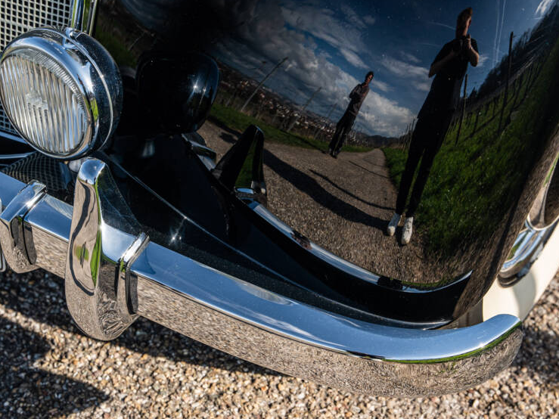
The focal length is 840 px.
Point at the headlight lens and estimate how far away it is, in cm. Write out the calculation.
Location: (60, 91)
Endpoints: (20, 38), (100, 147)
Size in pixels = sqrt((100 - 20)^2 + (147 - 38)^2) = 135 px
Physical size ≈ 15.5 cm
Distance from the camera = focal length * physical size / size in pixels = 840 * 15.5 / 135 = 96.4 cm
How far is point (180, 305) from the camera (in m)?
0.965
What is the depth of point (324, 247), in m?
1.008
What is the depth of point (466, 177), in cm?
93.8
